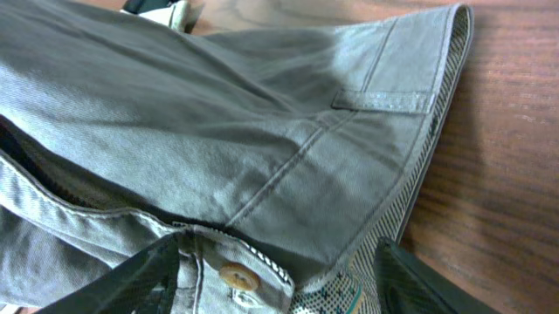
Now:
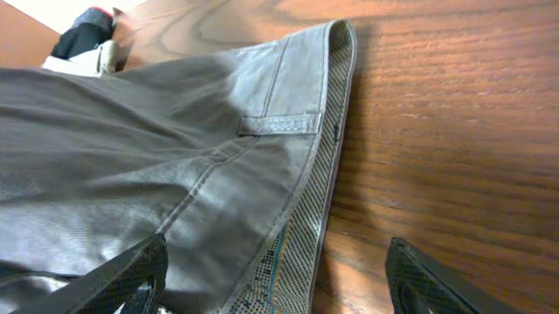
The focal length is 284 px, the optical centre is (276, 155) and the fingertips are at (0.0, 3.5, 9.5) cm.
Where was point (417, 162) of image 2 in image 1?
[525, 167]
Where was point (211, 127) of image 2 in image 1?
[304, 97]
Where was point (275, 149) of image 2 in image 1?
[376, 125]
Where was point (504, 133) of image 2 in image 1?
out of view
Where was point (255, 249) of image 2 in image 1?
[363, 220]
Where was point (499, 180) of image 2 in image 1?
out of view
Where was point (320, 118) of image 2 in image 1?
[433, 99]
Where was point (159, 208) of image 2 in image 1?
[271, 160]
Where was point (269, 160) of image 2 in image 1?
[372, 134]
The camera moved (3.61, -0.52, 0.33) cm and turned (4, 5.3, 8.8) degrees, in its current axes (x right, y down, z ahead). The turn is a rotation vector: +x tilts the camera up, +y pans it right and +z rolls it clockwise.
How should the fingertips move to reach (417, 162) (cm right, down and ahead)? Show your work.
Same point in image 1: (525, 167)
Lens distortion: small
Without the rotation = (525, 167) rotated by (-4, -5.3, -8.8) degrees = (483, 152)
Disparity in x = 483 - 417 = 66 px
Pixels from centre = 483 - 276 = 207 px
Depth = (focal length * move right - pixels from centre * move ahead) / disparity = (284 * 3.61 - 207 * 0.33) / 66 = (1025.24 - 68.31) / 66 = 956.93 / 66 = 14.5 cm
Right of the camera = (x - centre x) * depth / focal length = (417 - 276) * 14.5 / 284 = 7.2 cm
Down from the camera = (y - centre y) * depth / focal length = (162 - 155) * 14.5 / 284 = 0.4 cm
From the fingertips = (right, down, depth) - fingertips = (7.2, 0.4, 14.5) - (0.0, 3.5, 9.5) = (7.2, -3.1, 5.0) cm
Between the fingers? no
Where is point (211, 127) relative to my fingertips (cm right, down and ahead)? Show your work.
Same point in image 1: (304, 97)
Lens distortion: small
Without the rotation = (304, 97) rotated by (-4, -5.3, -8.8) degrees = (270, 116)
Disparity in x = 270 - 211 = 59 px
Pixels from centre = 270 - 276 = -6 px
Depth = (focal length * move right - pixels from centre * move ahead) / disparity = (284 * 3.61 - (-6) * 0.33) / 59 = (1025.24 - (-1.98)) / 59 = 1027.22 / 59 = 17.4 cm
Right of the camera = (x - centre x) * depth / focal length = (211 - 276) * 17.4 / 284 = -4.0 cm
Down from the camera = (y - centre y) * depth / focal length = (127 - 155) * 17.4 / 284 = -1.7 cm
From the fingertips = (right, down, depth) - fingertips = (-4.0, -1.7, 17.4) - (0.0, 3.5, 9.5) = (-4.0, -5.2, 7.9) cm
Between the fingers? no
